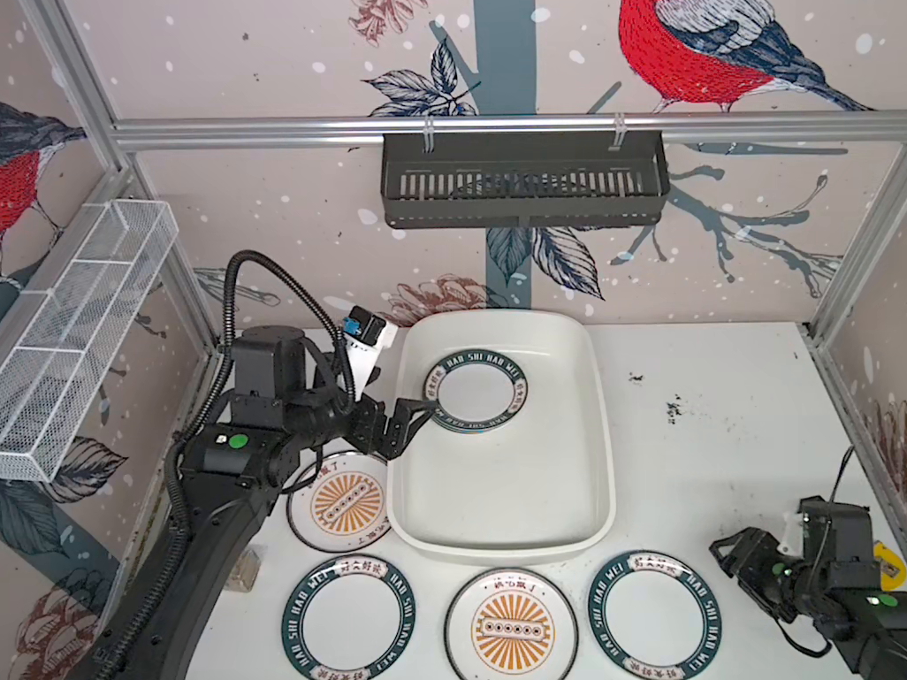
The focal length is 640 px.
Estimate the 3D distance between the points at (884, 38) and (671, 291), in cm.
48.5
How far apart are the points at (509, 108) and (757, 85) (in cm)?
35.6
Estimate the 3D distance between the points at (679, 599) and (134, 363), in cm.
89.3
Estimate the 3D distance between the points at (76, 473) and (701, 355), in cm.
103.8
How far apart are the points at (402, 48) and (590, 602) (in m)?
0.807
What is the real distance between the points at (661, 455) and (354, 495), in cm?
50.9
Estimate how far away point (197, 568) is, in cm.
47.0
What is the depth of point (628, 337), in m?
1.222
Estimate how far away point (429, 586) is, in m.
0.906
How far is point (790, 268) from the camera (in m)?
1.174
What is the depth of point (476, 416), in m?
1.085
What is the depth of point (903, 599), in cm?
60.0
